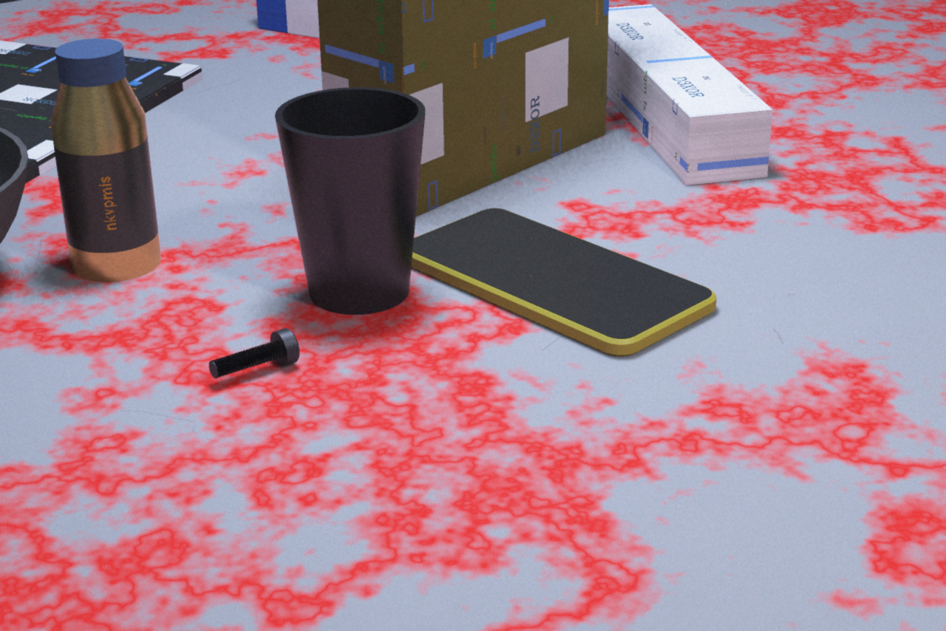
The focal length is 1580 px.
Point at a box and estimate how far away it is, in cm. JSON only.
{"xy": [684, 100], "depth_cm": 83.9}
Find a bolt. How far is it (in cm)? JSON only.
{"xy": [259, 355], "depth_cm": 65.7}
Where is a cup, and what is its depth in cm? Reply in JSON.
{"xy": [354, 193], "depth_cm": 67.4}
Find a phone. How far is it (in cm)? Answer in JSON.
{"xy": [562, 281], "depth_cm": 71.8}
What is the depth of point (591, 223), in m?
0.795
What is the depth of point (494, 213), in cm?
78.8
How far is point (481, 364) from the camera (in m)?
0.666
